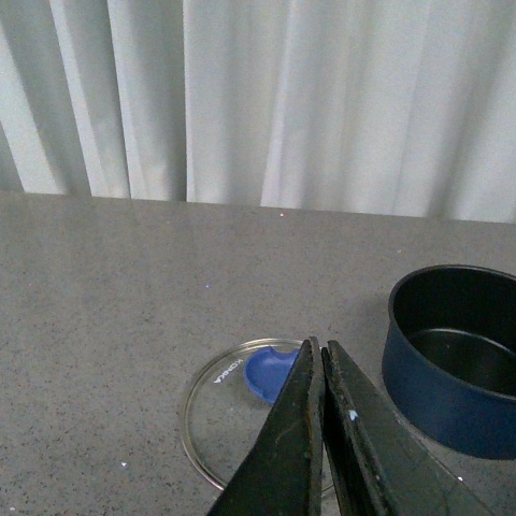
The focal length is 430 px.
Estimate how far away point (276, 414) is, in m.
0.072
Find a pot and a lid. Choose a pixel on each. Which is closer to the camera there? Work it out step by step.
Pot: pixel (490, 360), depth ~ 43.8 cm
Lid: pixel (223, 416), depth ~ 37.3 cm
Comparison: 37.3 < 43.8
Answer: lid
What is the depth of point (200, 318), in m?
0.488
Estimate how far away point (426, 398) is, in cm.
34.3
